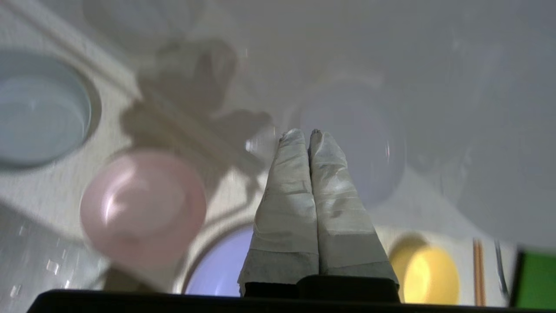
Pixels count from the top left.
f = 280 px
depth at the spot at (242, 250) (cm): 36.6
